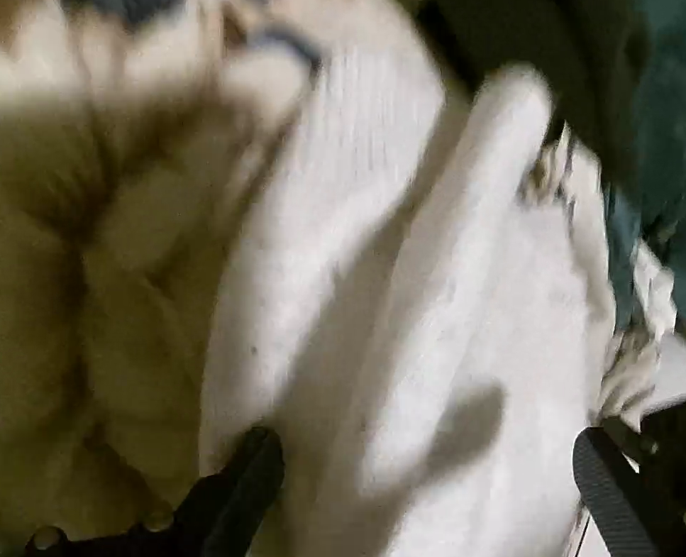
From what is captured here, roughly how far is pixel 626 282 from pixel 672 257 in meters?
0.149

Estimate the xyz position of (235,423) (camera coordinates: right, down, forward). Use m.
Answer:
(-0.031, 0.039, 0.111)

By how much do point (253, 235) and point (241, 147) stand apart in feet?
0.091

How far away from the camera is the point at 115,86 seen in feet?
0.304

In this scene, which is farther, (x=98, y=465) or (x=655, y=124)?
(x=655, y=124)

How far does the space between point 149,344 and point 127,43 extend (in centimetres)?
8.0

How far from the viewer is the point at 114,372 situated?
0.101m

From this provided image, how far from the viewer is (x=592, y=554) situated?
611 mm

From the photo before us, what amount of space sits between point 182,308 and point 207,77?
2.58 inches

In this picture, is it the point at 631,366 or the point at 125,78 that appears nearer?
the point at 125,78

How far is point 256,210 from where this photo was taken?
126 millimetres

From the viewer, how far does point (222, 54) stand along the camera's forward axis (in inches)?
4.50

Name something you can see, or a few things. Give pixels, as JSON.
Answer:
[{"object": "white ribbed garment", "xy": [408, 327]}, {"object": "floral bedding", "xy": [32, 256]}]

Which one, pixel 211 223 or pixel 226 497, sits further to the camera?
pixel 211 223

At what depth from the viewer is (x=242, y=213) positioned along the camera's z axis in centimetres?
12.9

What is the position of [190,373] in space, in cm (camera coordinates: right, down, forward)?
(-4.5, 2.6, 11.7)

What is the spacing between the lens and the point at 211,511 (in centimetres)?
7.6

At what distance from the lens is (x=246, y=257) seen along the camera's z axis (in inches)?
4.80
